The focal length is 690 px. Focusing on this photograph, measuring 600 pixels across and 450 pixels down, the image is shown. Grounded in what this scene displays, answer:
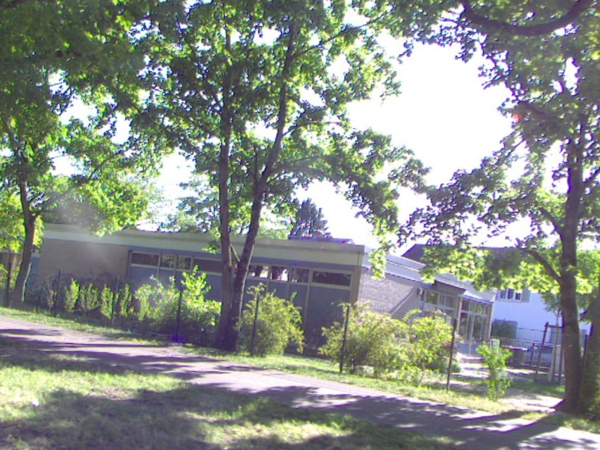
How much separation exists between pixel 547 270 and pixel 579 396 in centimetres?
261

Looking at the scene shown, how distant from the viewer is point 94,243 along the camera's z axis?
100ft

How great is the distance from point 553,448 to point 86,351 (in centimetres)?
891

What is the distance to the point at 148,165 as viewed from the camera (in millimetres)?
24796

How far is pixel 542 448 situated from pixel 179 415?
4.91 m

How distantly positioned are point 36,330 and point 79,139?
28.7ft

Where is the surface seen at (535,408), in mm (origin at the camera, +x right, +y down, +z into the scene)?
(4903, 3710, 14719)

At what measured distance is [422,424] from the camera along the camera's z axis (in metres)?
10.1

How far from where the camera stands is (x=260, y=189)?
19.2 metres

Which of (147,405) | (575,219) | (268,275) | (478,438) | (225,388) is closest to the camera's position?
(147,405)

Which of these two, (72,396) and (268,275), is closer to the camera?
(72,396)

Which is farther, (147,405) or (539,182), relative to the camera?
(539,182)

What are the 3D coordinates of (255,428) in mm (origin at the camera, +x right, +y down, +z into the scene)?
(-502, 2250, 7793)

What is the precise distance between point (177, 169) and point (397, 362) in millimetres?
9262

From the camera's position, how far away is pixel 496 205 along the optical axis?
16407mm

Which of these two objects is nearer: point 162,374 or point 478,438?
point 478,438

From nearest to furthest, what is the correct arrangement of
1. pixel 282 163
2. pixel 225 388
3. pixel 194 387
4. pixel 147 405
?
1. pixel 147 405
2. pixel 194 387
3. pixel 225 388
4. pixel 282 163

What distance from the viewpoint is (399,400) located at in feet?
41.0

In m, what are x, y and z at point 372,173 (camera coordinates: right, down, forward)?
(2.09, -1.43, 21.16)

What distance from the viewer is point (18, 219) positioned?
83.5ft

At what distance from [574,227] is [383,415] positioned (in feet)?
24.1

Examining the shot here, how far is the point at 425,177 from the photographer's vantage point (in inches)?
792

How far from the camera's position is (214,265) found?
27.3 m
